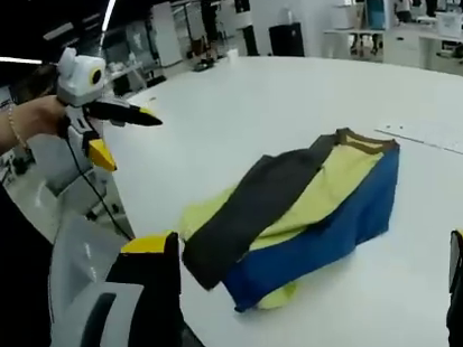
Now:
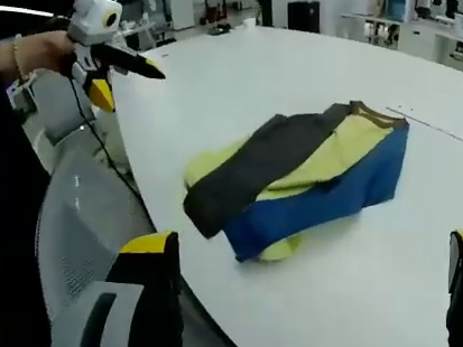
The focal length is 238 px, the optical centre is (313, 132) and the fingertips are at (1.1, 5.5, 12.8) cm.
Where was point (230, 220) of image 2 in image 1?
[227, 272]
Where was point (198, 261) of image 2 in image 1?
[201, 310]
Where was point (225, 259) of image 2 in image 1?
[226, 308]
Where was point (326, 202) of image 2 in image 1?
[320, 244]
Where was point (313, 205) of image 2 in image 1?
[306, 249]
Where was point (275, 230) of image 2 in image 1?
[271, 278]
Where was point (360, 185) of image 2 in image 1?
[353, 221]
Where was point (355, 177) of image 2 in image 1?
[347, 213]
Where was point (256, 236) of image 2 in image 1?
[253, 286]
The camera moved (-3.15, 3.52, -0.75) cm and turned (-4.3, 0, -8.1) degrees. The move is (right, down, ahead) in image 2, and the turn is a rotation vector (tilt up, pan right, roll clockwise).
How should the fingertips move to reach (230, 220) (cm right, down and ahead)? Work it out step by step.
Match in image 1: (227, 272)
Lens distortion: too large to triangulate
Depth ≈ 30.8 cm
Right of the camera ≈ -11.7 cm
Down from the camera ≈ 12.7 cm
From the fingertips = (right, down, depth) - fingertips = (-11.7, 12.7, 30.8) - (1.1, 5.5, 12.8) = (-12.8, 7.2, 18.0) cm
Between the fingers? no
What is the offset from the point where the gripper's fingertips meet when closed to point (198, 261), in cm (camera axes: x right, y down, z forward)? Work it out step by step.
Match in image 1: (201, 310)
Lens distortion: too large to triangulate
Depth ≈ 25.1 cm
Right of the camera ≈ -14.9 cm
Down from the camera ≈ 16.9 cm
From the fingertips = (right, down, depth) - fingertips = (-14.9, 16.9, 25.1) - (1.1, 5.5, 12.8) = (-16.0, 11.4, 12.3) cm
Between the fingers? no
